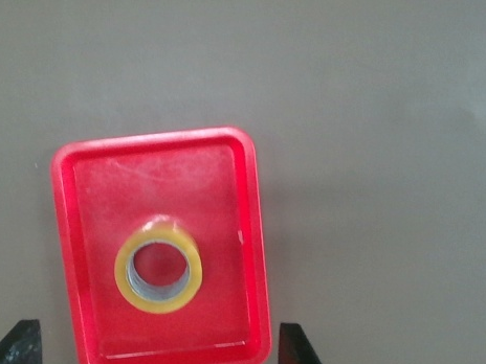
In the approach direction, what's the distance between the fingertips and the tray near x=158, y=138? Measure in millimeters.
382 mm.

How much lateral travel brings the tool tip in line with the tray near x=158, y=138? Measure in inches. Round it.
Left 1 in.

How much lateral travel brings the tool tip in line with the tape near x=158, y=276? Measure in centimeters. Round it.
Left 3 cm.

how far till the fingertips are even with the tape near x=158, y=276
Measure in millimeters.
398 mm.

